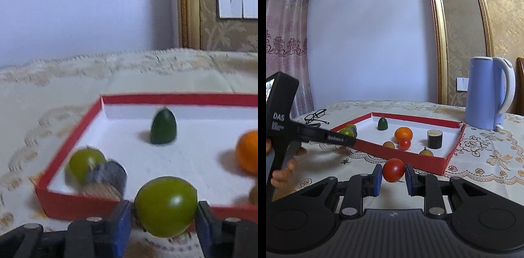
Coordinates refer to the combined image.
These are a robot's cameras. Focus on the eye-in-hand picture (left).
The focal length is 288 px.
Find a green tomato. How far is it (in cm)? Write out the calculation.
Position in the image: (165, 211)
Edge pixels: (159, 237), (170, 176)
Span in the image = sqrt((170 - 159)**2 + (237 - 176)**2) = 62 px
Actual span ~ 3.3 cm
Depth = focal length * actual span / span in the image = 288 * 3.3 / 62 = 15.3 cm
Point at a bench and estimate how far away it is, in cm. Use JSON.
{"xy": [18, 108], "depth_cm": 43.2}
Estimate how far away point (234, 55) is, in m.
0.634
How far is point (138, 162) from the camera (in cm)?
29.1
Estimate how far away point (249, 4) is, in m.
0.867
